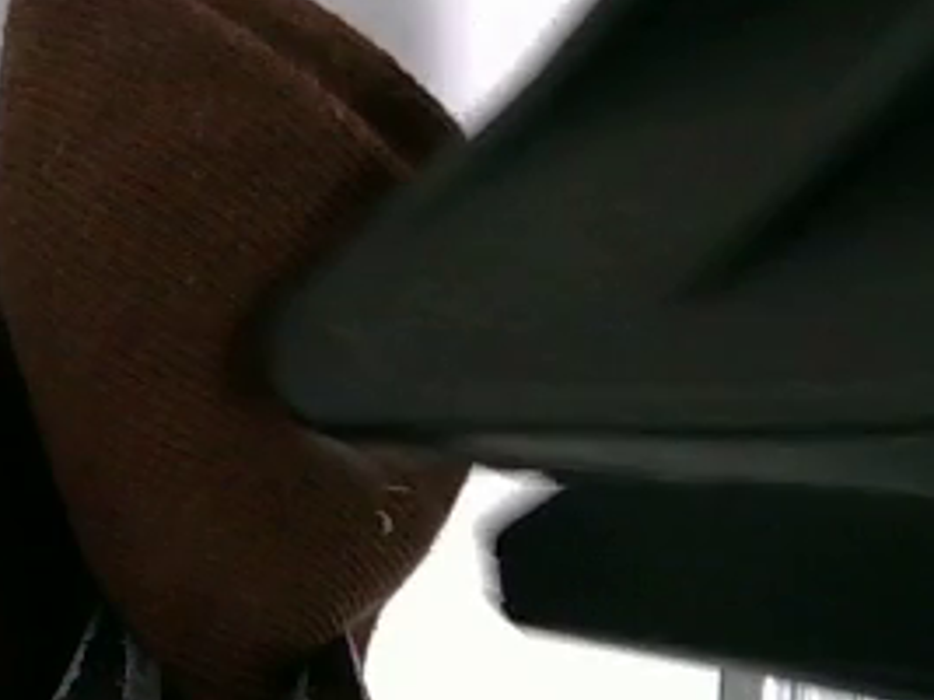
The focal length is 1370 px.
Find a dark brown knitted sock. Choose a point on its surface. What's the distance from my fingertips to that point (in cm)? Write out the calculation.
Where the fingertips would meet: pixel (244, 634), depth ≈ 14.9 cm
Dark brown knitted sock: pixel (201, 127), depth ≈ 11.4 cm
Forward = object depth - fingertip depth = 11.4 - 14.9 = -3.5 cm
Right of the fingertips ≈ -0.2 cm
Down from the fingertips ≈ -4.6 cm
Straight-line distance = √(forward² + right² + down²) = √((-3.5)² + (-0.2)² + (-4.6)²) = 5.8 cm
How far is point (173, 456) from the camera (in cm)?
11.9
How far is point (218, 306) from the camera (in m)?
0.12
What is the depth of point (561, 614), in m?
0.14
